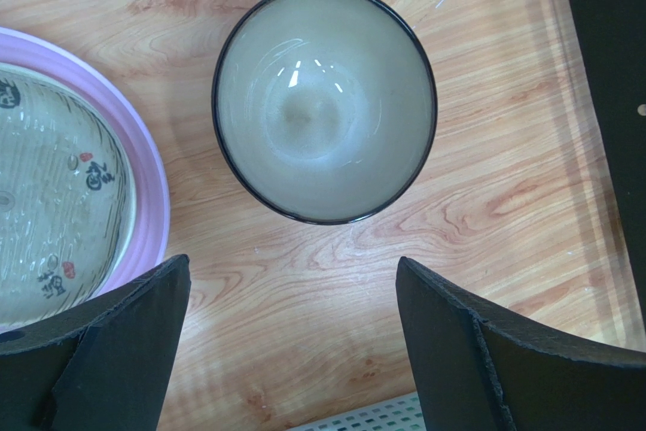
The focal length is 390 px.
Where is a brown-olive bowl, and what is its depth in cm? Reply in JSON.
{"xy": [325, 108], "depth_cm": 26.7}
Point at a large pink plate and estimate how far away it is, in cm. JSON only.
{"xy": [151, 193], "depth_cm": 23.7}
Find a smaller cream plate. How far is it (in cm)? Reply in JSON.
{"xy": [6, 189], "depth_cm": 23.1}
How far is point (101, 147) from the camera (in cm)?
23.4
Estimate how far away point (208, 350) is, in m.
0.28
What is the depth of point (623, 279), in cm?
35.3
